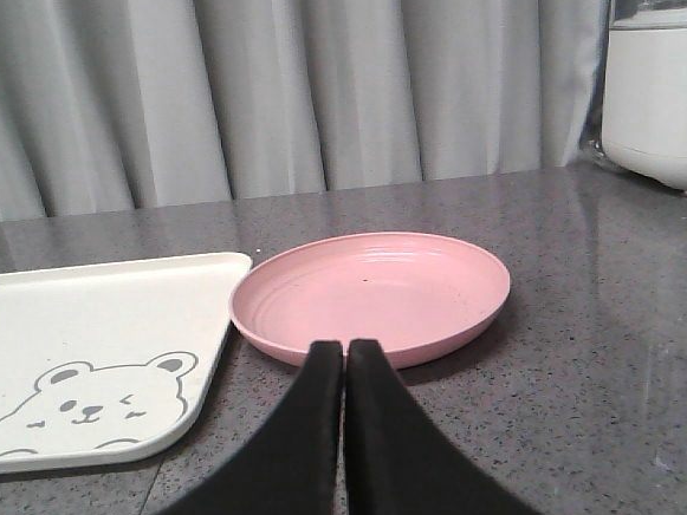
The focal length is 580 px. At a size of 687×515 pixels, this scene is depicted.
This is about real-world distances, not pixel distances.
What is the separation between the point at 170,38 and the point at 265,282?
1.311 feet

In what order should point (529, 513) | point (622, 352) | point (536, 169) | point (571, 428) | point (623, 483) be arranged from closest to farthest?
1. point (529, 513)
2. point (623, 483)
3. point (571, 428)
4. point (622, 352)
5. point (536, 169)

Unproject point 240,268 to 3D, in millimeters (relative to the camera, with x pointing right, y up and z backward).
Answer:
(-92, -10, -528)

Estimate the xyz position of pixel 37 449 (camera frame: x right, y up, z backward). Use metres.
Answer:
(-0.165, -0.104, -0.324)

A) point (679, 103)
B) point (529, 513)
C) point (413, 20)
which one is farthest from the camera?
point (413, 20)

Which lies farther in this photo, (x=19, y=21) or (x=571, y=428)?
(x=19, y=21)

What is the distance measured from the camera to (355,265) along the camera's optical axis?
0.501 metres

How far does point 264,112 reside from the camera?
2.493 feet

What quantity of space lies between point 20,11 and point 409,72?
484 mm

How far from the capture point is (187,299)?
484 mm

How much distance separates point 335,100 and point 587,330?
1.579 ft

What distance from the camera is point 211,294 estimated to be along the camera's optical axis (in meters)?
0.486

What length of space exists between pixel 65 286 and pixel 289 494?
53.2 centimetres

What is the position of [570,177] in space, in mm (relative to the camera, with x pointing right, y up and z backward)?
(279, 98, -720)

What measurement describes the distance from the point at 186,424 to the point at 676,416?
9.95 inches

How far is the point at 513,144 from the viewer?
0.761m

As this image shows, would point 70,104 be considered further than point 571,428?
Yes

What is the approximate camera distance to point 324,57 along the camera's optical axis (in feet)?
2.420

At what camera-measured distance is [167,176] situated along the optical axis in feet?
2.554

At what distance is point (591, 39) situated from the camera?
70.6 cm

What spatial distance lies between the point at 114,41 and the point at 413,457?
770 mm

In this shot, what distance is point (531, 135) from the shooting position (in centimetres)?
75.8

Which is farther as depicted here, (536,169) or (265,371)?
(536,169)
